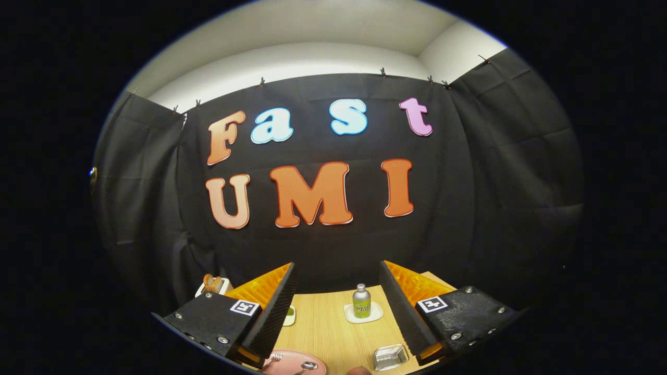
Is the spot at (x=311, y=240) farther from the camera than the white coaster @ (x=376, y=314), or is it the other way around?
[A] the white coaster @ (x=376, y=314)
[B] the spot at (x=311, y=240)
[B] the spot at (x=311, y=240)
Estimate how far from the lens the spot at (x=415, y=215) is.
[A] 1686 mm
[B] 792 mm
[B] 792 mm
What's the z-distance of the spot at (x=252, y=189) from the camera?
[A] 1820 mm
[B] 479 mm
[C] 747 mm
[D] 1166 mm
[C] 747 mm
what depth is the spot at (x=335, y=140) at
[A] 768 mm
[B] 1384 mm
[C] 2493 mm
[A] 768 mm
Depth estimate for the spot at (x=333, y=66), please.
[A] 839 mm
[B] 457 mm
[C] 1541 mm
[A] 839 mm
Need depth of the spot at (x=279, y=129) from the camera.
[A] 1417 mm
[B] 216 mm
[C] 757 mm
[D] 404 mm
[C] 757 mm
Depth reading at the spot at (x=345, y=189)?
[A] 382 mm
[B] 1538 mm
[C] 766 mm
[C] 766 mm
